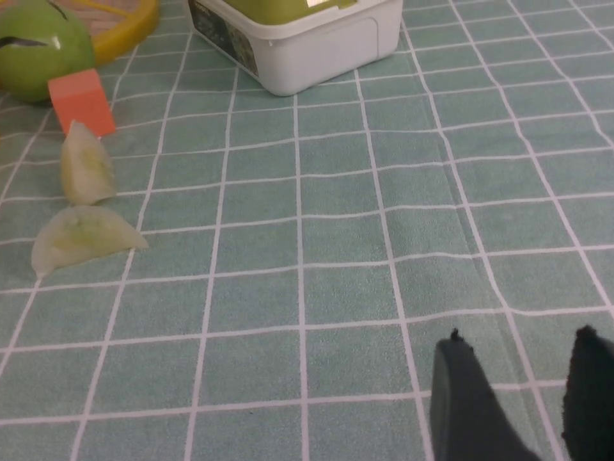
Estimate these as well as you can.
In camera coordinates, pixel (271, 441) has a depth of 9.3 inches.
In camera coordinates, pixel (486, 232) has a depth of 12.5 inches.
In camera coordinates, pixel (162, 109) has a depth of 17.5 inches.
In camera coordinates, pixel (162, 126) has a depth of 16.8 inches.
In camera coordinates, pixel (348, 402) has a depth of 9.7 inches.
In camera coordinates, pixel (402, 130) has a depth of 15.6 inches.
